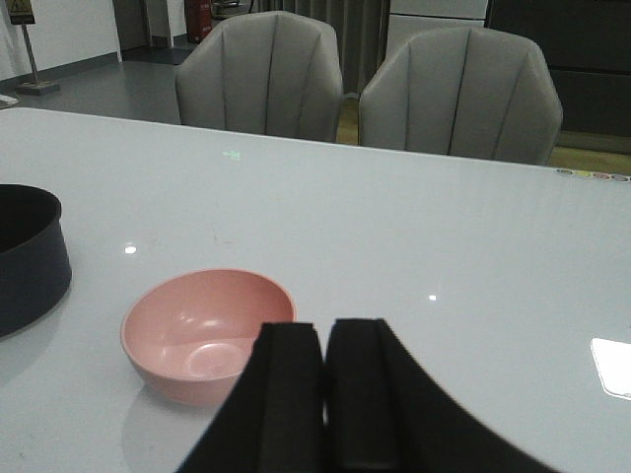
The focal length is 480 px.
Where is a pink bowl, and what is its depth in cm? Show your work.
Location: (189, 334)
Edge pixels: (150, 386), (249, 271)
Span in the image = √((249 − 150)² + (386 − 271)²) = 152 px
Actual span ≈ 13.2 cm
Distance = focal length × actual span ÷ span in the image = 480 × 13.2 ÷ 152 = 41.7 cm
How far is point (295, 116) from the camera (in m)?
1.370
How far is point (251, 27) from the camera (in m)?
1.363
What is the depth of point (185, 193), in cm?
71.6
